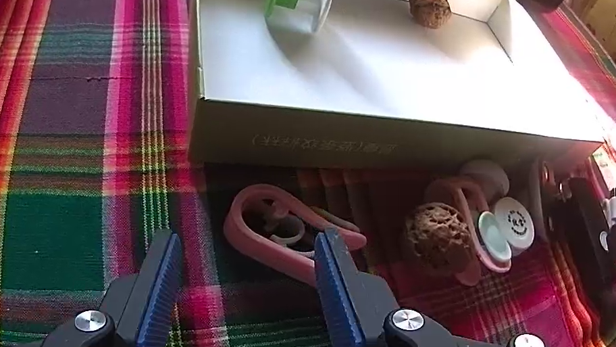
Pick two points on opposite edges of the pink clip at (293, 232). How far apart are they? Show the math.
True size ≈ 2.4 cm
Opposite edges: (276, 269), (307, 206)
Size in the image = √((307 - 276)² + (269 - 206)²) = 70 px
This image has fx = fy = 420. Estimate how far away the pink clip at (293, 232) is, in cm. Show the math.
Depth = focal length · true size / size in the image = 420 · 2.4 / 70 = 14.4 cm
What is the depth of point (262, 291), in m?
0.14
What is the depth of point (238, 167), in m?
0.16
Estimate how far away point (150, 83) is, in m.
0.18
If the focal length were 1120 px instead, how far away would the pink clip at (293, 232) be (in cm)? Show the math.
Depth = focal length · true size / size in the image = 1120 · 2.4 / 70 = 38.4 cm
